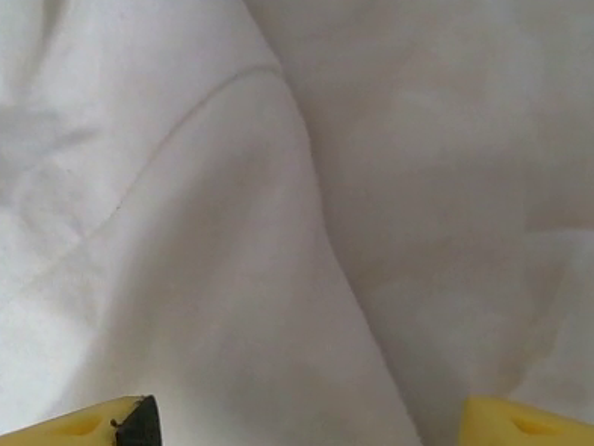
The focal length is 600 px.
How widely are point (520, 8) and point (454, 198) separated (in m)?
0.04

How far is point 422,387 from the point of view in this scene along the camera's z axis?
0.363 feet

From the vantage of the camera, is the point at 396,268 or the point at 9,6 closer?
the point at 396,268

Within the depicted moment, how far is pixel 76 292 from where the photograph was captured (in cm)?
13.5

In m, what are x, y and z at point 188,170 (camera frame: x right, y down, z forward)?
(-0.022, -0.011, 0.122)

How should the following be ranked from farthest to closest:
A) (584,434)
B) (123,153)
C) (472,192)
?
(123,153)
(472,192)
(584,434)

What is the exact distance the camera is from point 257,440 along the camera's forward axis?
114 millimetres

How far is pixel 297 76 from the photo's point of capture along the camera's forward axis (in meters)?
0.12

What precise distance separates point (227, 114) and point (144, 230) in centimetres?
3.0

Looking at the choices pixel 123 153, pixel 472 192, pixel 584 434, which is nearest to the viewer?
pixel 584 434

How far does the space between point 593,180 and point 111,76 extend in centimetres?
10.3

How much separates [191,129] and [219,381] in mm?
51

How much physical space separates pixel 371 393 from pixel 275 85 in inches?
2.49

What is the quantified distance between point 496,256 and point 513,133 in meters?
0.02

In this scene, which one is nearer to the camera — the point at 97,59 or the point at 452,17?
the point at 452,17

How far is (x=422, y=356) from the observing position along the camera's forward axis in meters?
0.11

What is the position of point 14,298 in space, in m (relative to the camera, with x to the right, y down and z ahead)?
(-0.066, 0.018, 0.140)

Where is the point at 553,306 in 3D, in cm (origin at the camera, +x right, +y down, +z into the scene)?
(4.5, 1.5, 10.4)

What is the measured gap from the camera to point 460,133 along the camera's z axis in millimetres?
110

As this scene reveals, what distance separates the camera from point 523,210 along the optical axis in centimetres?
10.6

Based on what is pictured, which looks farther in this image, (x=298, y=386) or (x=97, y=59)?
(x=97, y=59)

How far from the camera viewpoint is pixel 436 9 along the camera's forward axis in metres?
0.11

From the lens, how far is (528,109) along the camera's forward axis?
0.11 m
